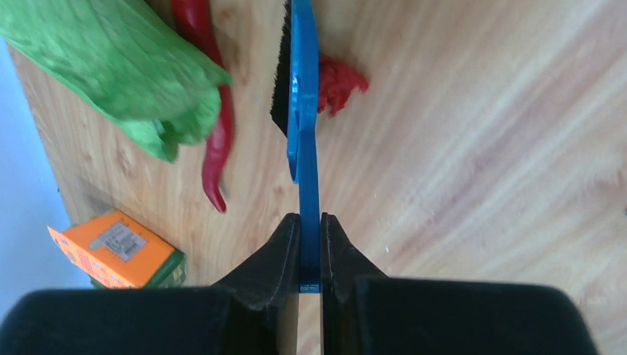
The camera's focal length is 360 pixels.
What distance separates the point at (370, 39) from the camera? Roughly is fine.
193 mm

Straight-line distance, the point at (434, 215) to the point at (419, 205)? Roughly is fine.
12 mm

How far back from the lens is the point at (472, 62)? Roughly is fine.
177 mm

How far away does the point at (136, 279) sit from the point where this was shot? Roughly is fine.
418 mm

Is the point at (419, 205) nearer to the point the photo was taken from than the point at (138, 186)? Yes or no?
yes

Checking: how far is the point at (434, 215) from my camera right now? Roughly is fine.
242 mm

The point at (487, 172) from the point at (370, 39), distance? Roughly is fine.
102 mm

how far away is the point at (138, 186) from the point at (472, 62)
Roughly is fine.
374 mm

